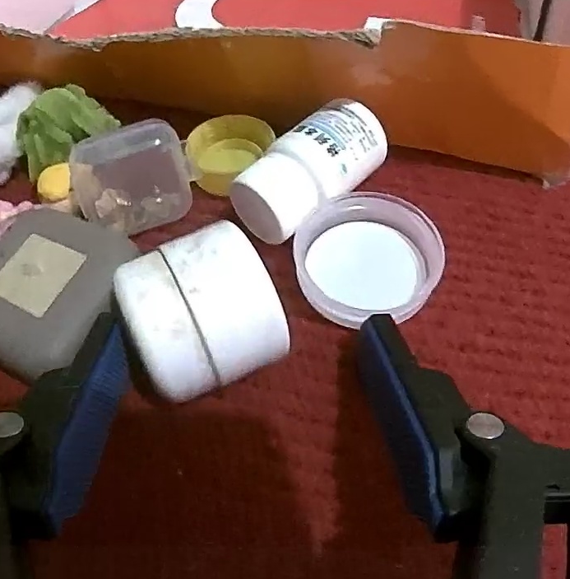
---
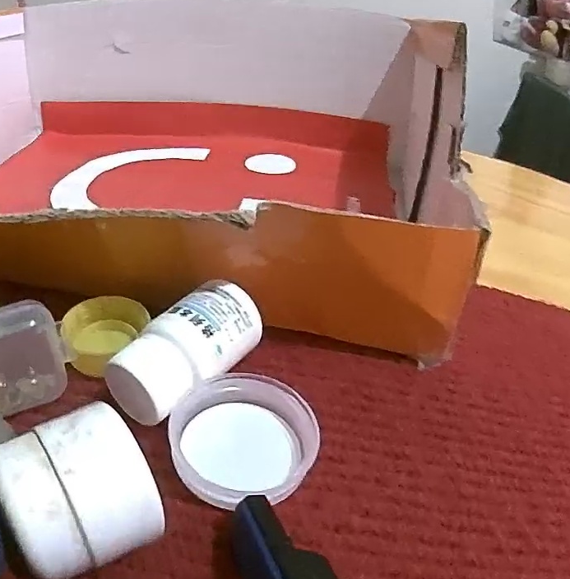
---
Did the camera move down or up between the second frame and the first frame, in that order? down
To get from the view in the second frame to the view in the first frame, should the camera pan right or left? left
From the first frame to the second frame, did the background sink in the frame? yes
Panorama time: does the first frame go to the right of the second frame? no
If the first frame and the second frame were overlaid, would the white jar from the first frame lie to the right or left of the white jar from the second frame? right
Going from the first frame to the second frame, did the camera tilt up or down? up
